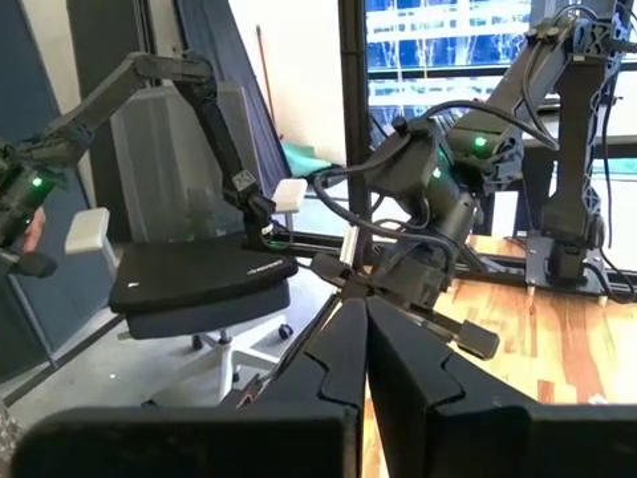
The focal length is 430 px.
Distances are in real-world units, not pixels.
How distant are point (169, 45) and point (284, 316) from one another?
72.32 inches

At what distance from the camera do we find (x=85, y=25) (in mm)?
2658

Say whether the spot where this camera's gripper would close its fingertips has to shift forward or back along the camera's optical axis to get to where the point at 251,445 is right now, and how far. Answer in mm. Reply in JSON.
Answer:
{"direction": "back", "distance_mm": 74}

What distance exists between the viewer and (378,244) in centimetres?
87.7

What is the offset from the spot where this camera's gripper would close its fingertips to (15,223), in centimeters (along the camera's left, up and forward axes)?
(36.9, 3.6, 40.0)

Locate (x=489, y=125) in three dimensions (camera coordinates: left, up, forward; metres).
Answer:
(-0.169, 0.112, 0.420)

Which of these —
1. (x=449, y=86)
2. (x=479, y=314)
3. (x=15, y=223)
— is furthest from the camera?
(x=449, y=86)

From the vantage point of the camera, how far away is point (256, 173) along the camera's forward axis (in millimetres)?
1561

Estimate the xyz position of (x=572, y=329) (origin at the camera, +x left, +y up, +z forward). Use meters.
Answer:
(-0.380, -0.136, 0.629)

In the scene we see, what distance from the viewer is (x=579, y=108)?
1.832ft

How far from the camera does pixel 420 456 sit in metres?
0.063

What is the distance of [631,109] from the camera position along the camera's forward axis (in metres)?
1.217

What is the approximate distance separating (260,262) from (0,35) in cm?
152.3

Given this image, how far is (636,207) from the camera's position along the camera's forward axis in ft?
9.189

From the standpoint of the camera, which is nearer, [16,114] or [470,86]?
[16,114]

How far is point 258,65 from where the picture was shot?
150.02 inches

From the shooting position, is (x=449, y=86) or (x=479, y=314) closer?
(x=479, y=314)

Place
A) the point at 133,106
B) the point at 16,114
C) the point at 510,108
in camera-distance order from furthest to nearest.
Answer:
the point at 16,114, the point at 133,106, the point at 510,108

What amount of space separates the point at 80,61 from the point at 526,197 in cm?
281.2

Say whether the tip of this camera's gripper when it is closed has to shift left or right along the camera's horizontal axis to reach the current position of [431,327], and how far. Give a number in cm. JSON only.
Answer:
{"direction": "right", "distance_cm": 8.8}

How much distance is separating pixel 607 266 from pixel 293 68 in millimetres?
3405

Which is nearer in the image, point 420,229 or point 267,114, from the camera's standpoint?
point 420,229

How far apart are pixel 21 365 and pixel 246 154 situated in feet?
4.488

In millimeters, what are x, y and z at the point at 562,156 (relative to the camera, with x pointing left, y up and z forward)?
(-355, 121, 614)

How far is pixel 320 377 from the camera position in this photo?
65 millimetres

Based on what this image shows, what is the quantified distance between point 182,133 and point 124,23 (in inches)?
60.12

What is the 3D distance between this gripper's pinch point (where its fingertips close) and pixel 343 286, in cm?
30.2
